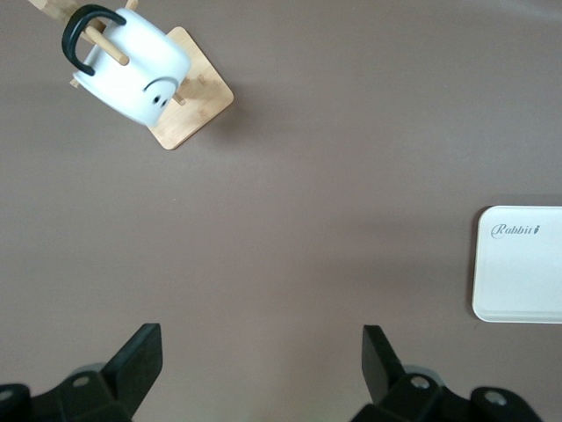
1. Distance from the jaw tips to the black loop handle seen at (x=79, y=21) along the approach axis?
16.3 centimeters
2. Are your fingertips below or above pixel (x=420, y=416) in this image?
Above
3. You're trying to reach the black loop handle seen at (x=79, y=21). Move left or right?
Left
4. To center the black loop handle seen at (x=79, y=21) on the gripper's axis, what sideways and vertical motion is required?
17.6 centimeters left and 22.5 centimeters up
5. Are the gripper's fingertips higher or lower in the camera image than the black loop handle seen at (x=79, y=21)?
Lower
